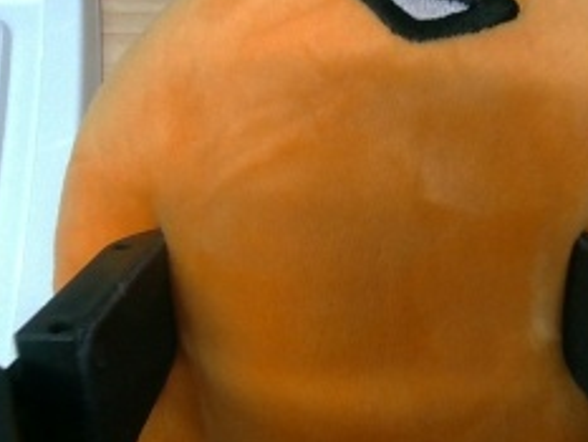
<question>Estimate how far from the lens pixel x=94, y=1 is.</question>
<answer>roughly 24.1cm</answer>
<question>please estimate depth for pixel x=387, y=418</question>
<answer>roughly 8.9cm</answer>
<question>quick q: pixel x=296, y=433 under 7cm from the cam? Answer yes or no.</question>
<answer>no</answer>
